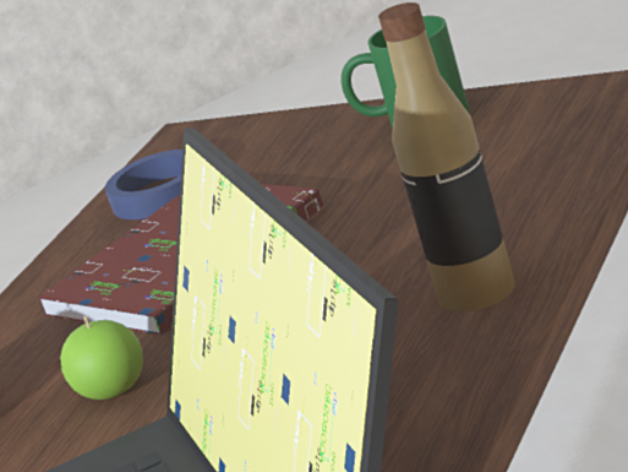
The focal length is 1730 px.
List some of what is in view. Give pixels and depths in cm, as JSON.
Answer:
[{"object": "bottle", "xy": [443, 173], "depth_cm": 124.8}]

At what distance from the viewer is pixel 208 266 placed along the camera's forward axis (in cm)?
115.8

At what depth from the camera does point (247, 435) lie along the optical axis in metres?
1.095

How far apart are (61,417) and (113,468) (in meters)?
0.129

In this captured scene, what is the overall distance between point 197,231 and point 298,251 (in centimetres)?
19.0

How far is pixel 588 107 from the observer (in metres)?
1.572

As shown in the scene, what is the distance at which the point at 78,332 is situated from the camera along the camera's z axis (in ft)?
4.333

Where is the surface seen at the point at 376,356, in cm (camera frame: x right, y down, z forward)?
(3.3, 6.3, 90.2)

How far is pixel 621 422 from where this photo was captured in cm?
269.9

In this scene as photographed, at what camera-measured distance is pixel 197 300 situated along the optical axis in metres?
1.183

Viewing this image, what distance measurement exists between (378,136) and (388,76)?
0.075m

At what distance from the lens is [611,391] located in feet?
9.135

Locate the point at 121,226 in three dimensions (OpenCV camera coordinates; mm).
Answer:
(-182, -9, 1636)

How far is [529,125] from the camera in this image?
1.573 m
